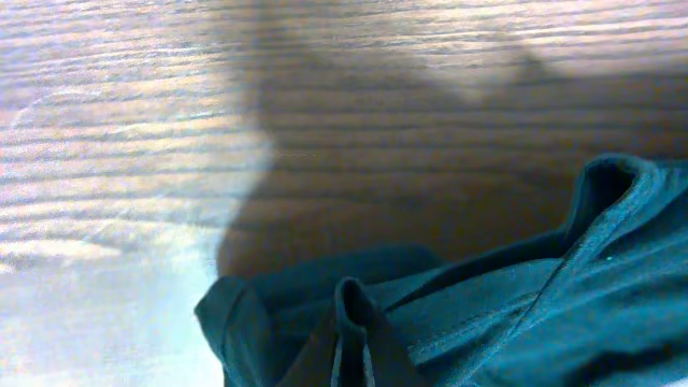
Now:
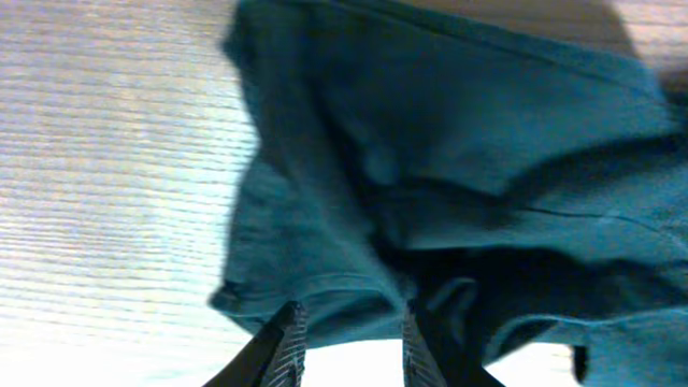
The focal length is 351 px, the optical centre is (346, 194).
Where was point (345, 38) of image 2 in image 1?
[320, 259]
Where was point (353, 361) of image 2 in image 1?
out of view
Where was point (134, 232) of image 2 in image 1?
out of view
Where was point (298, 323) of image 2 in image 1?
on the gripper
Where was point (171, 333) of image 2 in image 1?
out of view
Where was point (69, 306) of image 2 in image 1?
out of view
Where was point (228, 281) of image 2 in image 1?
out of view
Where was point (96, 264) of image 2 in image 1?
out of view
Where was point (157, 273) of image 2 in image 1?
out of view
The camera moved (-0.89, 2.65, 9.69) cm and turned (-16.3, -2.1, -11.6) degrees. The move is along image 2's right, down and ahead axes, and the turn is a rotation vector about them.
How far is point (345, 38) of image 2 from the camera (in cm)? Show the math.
Same point in image 1: (320, 259)
Lens distortion: small
Corrected for the turn = (320, 259) rotated by (16.3, 2.1, 11.6) degrees = (331, 154)
Shift in y = 154 - 38 = 116 px
Pixels from centre = 154 - 194 = -40 px
Depth = (focal length * move down - pixels from centre * move ahead) / shift = (351 * 2.65 - (-40) * 9.69) / 116 = (930.15 - (-387.6)) / 116 = 1317.75 / 116 = 11.4 cm
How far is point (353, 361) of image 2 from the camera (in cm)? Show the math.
Same point in image 1: out of view, so can't triangulate
Depth ≈ 18.1 cm
